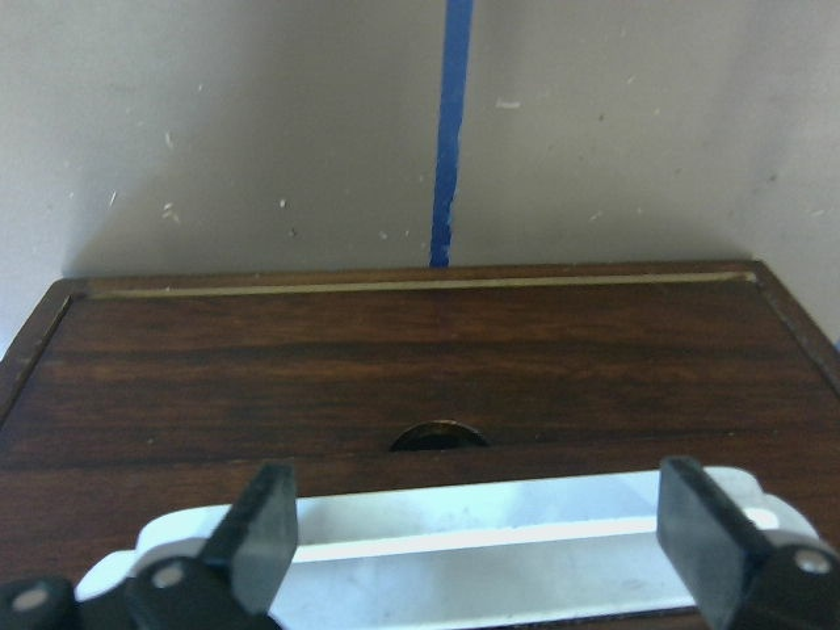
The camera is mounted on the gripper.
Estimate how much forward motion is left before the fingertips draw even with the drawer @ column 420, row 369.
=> About 95 mm along the axis.
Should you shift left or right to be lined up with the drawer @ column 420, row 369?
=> Left, as far as I can tell.
